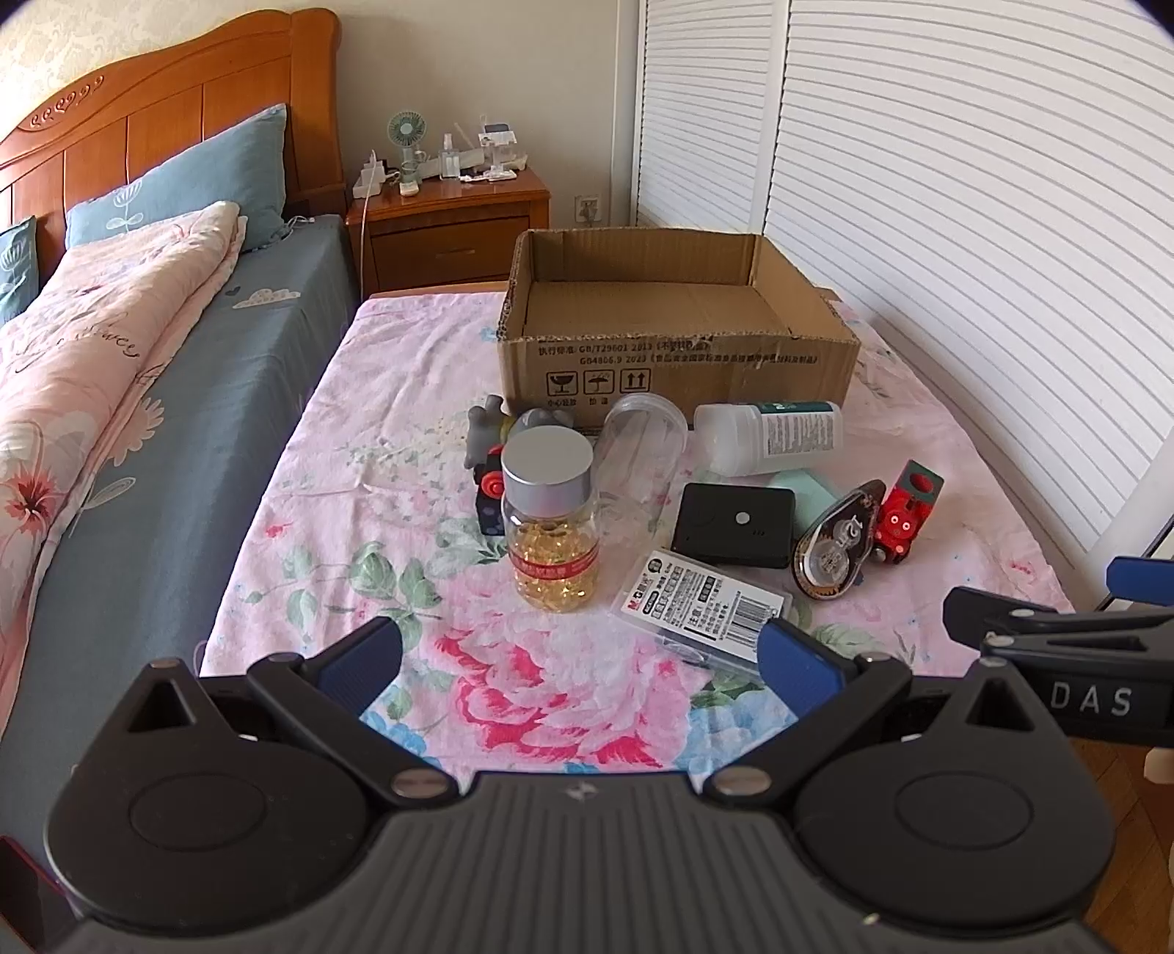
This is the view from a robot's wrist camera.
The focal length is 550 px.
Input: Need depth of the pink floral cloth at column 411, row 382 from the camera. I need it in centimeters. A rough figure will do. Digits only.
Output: 44
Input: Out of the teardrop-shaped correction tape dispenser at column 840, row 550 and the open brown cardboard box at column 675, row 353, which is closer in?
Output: teardrop-shaped correction tape dispenser
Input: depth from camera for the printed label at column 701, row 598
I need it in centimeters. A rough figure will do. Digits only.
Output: 28
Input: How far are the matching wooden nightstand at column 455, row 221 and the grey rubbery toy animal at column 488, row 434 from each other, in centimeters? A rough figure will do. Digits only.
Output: 100
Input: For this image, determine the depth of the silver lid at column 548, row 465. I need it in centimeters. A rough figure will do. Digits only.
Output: 23
